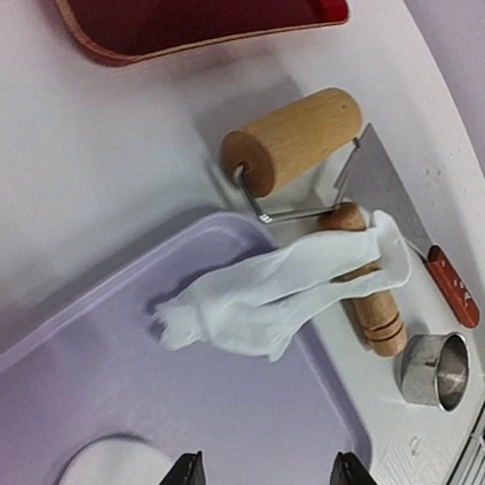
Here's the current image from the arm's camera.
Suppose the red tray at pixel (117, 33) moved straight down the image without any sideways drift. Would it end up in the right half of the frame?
No
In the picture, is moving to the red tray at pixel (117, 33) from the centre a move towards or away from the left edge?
Towards
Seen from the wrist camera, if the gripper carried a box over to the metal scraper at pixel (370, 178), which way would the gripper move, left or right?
Right
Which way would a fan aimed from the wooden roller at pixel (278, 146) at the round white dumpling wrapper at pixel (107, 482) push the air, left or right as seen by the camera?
Left
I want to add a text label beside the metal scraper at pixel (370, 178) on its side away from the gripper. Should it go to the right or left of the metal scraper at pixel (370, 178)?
Right
